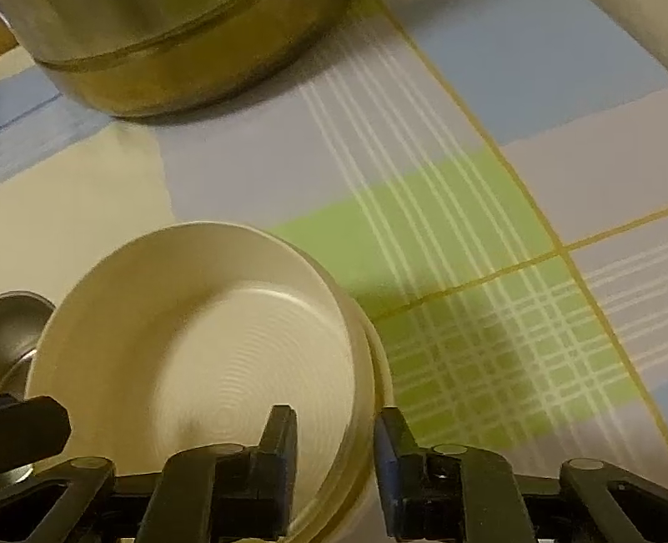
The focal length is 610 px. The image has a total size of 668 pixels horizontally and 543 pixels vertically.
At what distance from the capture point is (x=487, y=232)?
29.2 cm

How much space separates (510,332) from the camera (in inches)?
10.35

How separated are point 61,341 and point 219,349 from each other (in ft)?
0.169

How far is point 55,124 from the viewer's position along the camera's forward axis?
448 mm

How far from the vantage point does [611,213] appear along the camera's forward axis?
10.91 inches

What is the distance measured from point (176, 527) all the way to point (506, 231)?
0.245 metres

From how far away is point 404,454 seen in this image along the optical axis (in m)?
0.105

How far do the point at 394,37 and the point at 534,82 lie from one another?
101 millimetres

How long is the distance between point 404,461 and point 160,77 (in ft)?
1.015

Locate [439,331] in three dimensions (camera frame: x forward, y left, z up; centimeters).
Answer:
(27.3, -4.7, -2.7)

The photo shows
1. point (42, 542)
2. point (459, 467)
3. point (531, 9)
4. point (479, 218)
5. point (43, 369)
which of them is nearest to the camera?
point (42, 542)

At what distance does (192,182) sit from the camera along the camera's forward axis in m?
0.367

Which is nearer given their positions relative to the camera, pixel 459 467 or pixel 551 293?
pixel 459 467

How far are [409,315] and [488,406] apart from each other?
5.6cm

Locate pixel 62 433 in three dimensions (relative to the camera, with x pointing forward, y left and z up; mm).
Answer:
(165, 78, -47)

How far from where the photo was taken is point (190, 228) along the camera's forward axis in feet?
0.611

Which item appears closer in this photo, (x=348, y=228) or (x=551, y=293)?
(x=551, y=293)

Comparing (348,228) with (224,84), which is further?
(224,84)

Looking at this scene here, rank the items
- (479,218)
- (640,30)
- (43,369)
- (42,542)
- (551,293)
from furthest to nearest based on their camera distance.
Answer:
(640,30) > (479,218) > (551,293) > (43,369) > (42,542)

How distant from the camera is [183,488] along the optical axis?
0.084 metres

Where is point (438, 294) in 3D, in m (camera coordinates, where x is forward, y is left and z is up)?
(0.283, -0.048, -0.010)

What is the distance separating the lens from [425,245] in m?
0.298
